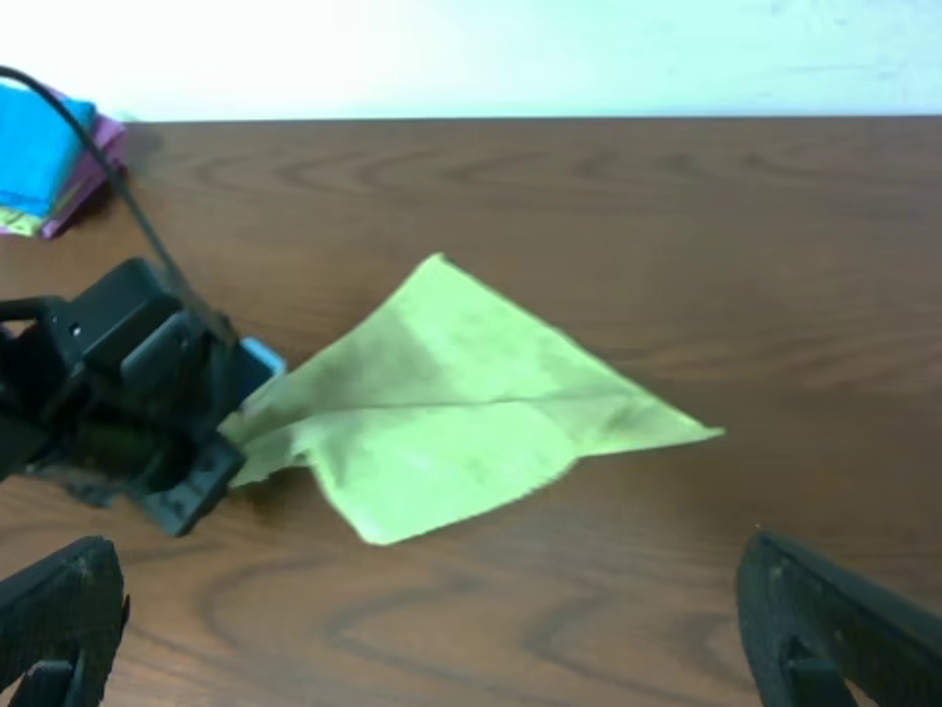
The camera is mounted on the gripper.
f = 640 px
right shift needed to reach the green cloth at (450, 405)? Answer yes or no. Yes.
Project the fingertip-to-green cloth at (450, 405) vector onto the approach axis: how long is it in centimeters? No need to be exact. 38 centimeters.
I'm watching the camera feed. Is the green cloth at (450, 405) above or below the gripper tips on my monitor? Above.
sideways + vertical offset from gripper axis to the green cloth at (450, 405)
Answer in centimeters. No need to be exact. 2 centimeters right, 18 centimeters down.
